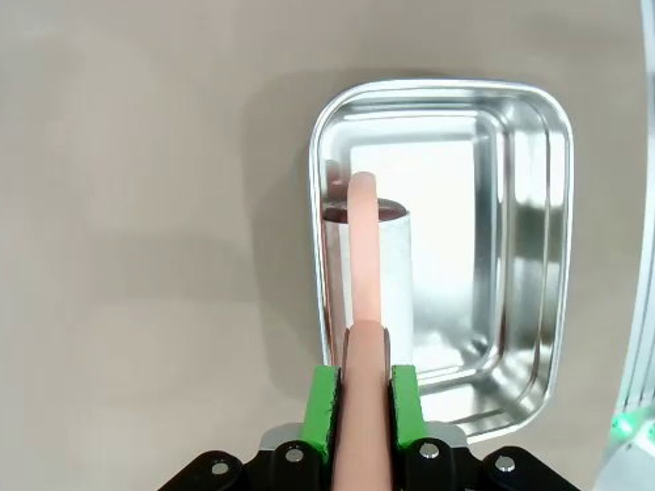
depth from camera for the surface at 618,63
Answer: That's 25.8 centimetres.
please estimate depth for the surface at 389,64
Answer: Roughly 23.8 centimetres from the viewpoint.
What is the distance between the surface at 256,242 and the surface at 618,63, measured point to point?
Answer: I'd say 25.8 centimetres.
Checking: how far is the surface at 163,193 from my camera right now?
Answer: Close to 23.5 centimetres.
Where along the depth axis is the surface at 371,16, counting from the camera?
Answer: 23.0 centimetres, roughly.
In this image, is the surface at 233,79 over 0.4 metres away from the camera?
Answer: Nope
